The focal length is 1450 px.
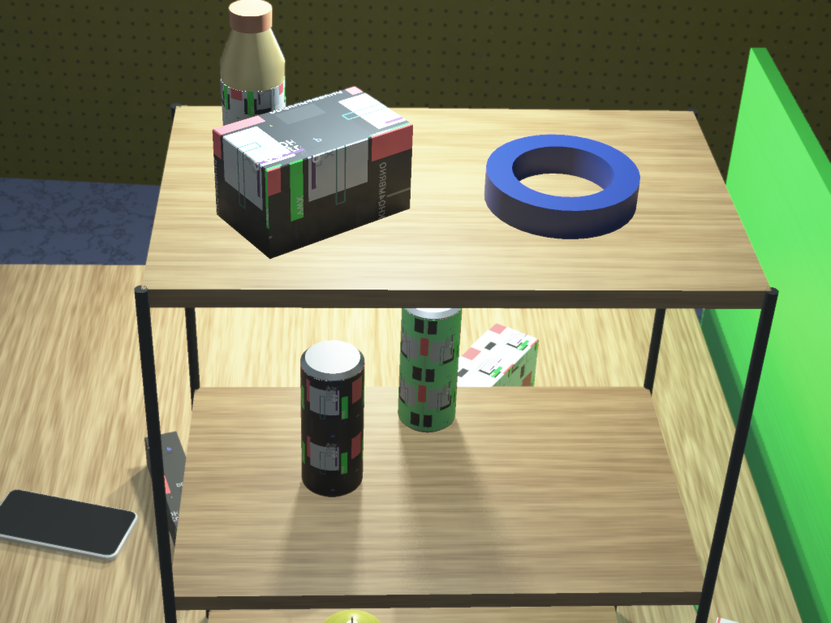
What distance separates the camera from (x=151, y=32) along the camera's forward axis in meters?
3.71

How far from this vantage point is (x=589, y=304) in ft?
3.27

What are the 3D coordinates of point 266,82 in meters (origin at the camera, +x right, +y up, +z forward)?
(-0.107, 0.165, 1.038)

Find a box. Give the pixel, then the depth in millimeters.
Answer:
(312, 170), 990 millimeters

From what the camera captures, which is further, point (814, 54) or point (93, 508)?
point (814, 54)

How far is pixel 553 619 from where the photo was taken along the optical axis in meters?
1.53

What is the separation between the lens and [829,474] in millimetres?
1616

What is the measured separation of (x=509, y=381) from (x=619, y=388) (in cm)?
30.3

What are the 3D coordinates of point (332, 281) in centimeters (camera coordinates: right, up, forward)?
(-5.7, 2.1, 98.7)

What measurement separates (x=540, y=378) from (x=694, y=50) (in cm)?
201.5

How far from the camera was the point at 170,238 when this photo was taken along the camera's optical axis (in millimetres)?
1023

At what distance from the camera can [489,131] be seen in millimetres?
1173

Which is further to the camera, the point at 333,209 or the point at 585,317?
the point at 585,317

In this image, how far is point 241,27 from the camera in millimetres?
1021

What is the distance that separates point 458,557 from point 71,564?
0.58 metres

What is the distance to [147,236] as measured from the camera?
376.0cm

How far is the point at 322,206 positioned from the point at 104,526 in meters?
0.75

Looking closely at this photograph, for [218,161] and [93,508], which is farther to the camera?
[93,508]
